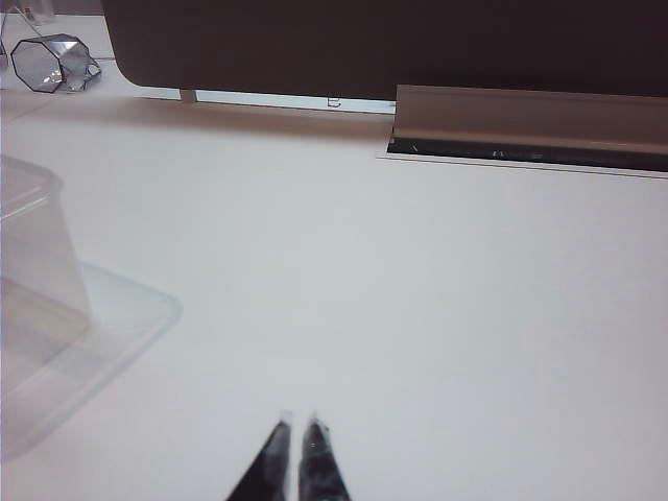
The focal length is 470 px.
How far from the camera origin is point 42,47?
2.313 ft

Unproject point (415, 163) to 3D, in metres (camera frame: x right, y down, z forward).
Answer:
(0.085, -0.096, 0.533)

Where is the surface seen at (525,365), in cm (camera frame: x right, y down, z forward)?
(11.2, 7.0, 28.7)

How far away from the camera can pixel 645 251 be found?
38.9 cm

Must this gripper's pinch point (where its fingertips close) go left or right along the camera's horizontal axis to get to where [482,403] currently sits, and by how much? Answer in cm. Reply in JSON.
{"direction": "right", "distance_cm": 8.8}

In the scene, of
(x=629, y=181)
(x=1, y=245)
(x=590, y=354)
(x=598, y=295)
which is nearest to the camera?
(x=1, y=245)

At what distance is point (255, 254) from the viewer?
1.265 ft

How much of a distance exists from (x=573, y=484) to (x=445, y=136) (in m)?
0.455

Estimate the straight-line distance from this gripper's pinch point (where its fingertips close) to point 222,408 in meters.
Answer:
0.183

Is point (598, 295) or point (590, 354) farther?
point (598, 295)

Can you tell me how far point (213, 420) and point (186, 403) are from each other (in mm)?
21

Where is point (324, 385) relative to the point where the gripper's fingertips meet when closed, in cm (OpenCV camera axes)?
(0.0, 4.2, 17.9)

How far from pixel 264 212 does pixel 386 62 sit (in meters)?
0.286

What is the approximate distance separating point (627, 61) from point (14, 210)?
60.6 centimetres

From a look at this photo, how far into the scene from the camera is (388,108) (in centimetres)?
66.4

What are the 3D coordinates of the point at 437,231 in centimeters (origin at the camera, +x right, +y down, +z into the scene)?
(8.6, -1.6, 41.5)

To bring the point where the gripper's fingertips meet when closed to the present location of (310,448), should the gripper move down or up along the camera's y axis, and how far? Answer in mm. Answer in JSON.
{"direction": "down", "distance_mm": 64}

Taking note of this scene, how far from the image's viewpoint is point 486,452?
0.240m

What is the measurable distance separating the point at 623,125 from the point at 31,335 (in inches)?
24.85

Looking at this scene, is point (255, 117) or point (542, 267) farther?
point (255, 117)

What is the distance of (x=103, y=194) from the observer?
18.46 inches

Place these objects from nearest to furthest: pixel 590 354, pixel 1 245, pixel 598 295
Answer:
pixel 1 245 → pixel 590 354 → pixel 598 295

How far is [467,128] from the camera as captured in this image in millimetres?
603

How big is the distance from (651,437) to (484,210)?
241mm

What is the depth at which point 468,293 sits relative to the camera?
1.128ft

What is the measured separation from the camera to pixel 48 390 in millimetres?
273

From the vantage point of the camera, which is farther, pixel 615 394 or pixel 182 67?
pixel 182 67
